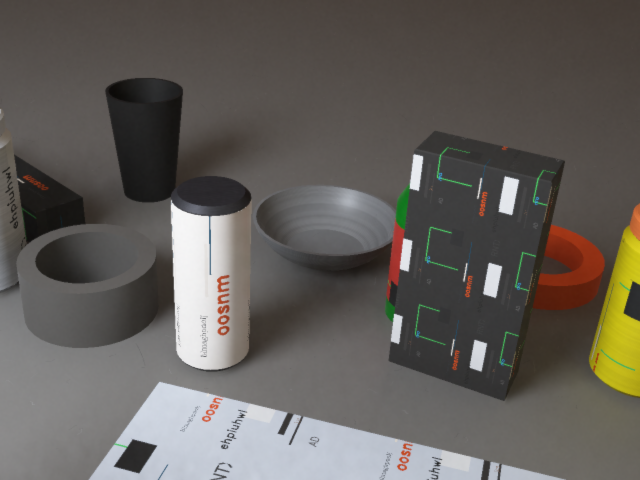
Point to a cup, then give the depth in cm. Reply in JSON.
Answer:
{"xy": [146, 135], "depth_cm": 76.7}

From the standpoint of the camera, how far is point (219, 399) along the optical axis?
1.856ft

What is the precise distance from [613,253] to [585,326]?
0.14m

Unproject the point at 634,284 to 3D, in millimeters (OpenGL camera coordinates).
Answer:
(212, -30, -554)

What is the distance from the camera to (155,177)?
2.612ft

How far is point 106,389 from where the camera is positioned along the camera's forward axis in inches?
22.38

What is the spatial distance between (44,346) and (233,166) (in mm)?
347

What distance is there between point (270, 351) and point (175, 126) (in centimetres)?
27.4

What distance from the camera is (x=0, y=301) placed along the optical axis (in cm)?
65.2

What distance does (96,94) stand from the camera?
3.477 ft

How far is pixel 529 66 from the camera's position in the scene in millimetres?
1269

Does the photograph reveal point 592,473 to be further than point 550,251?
No

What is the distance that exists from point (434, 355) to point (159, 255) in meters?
0.27

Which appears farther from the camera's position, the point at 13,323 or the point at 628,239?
the point at 13,323

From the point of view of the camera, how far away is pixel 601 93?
3.860 ft

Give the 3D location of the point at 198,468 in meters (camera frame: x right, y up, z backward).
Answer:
(-0.075, -0.142, -0.509)

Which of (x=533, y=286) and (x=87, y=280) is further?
(x=87, y=280)

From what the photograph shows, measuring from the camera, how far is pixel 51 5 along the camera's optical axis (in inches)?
55.84
